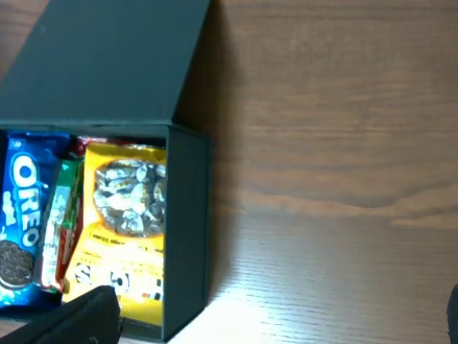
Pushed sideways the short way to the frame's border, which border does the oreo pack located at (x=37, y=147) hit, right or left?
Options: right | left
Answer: left
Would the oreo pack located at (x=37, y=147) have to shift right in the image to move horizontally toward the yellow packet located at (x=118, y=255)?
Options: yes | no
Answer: yes
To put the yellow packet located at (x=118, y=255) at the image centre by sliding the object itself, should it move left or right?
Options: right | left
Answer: right
